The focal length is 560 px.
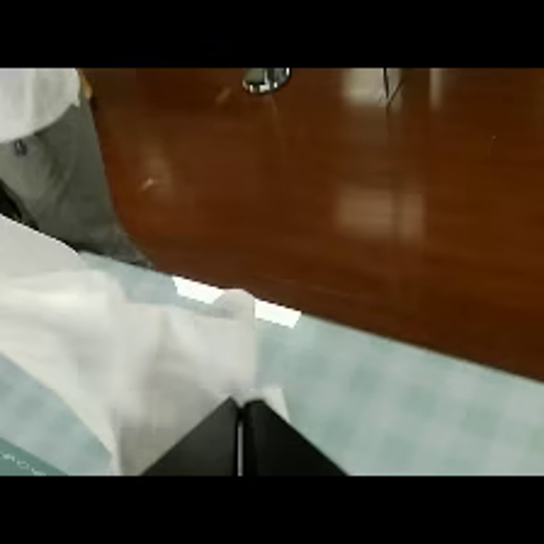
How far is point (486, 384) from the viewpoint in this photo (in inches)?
27.83

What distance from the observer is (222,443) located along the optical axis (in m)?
0.15

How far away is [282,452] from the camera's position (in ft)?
0.47

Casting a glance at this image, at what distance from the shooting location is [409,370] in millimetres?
747

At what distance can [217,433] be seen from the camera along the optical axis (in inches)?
6.14

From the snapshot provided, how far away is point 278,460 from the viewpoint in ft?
0.45

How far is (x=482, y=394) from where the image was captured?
0.70 m

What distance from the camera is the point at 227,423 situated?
16.4 cm
